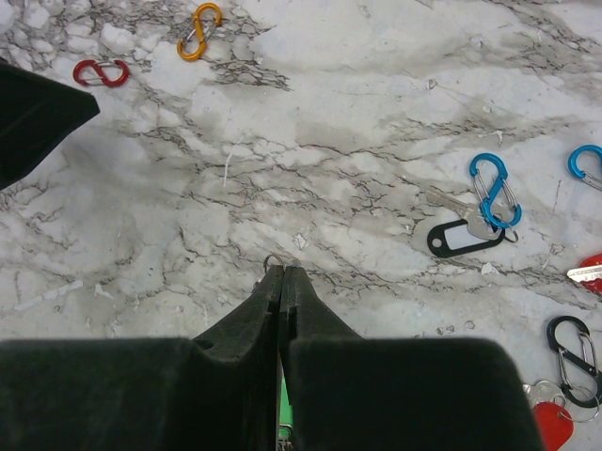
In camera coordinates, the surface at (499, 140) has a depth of 24.6 centimetres.
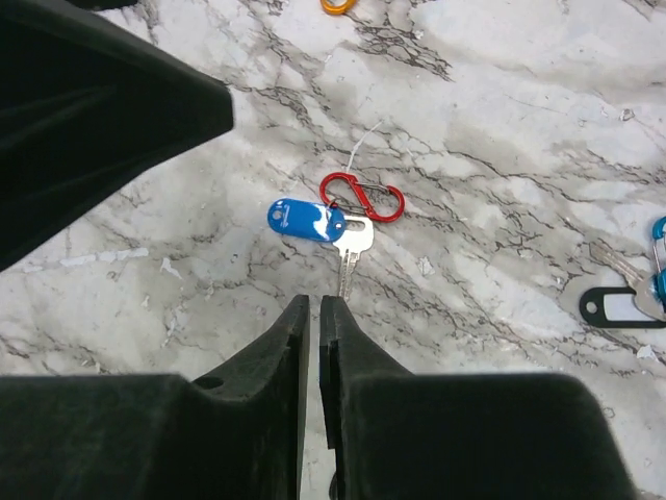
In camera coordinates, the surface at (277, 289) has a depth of 24.6 centimetres.
